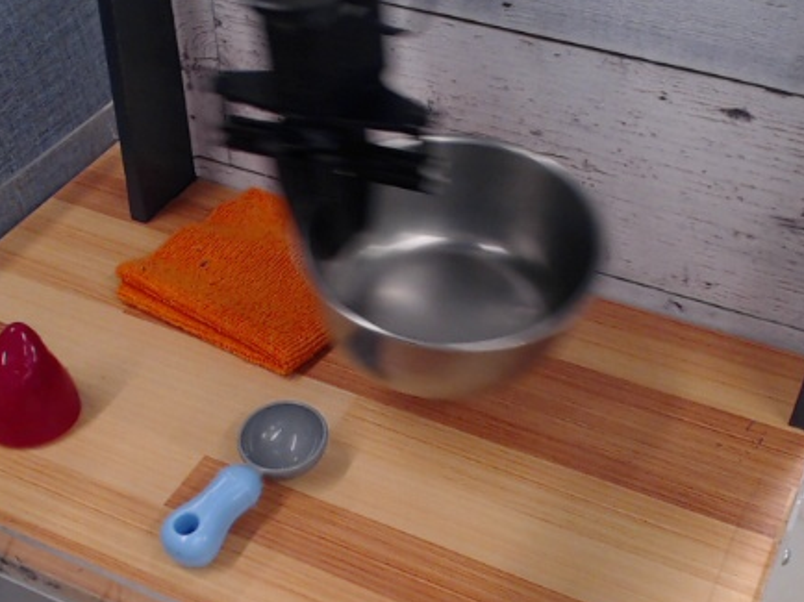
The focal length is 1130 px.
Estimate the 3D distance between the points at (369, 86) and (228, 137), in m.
0.068
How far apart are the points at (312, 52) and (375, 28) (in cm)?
3.6
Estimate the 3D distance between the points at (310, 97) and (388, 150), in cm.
3.7
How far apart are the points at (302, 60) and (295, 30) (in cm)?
1.1
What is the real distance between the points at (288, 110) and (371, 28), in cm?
4.4
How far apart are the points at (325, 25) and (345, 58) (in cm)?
2.0
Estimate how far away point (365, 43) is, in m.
0.430
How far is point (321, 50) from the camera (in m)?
0.408
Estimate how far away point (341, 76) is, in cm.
42.2
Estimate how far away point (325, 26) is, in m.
0.403
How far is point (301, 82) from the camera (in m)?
0.422
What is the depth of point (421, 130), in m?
0.415
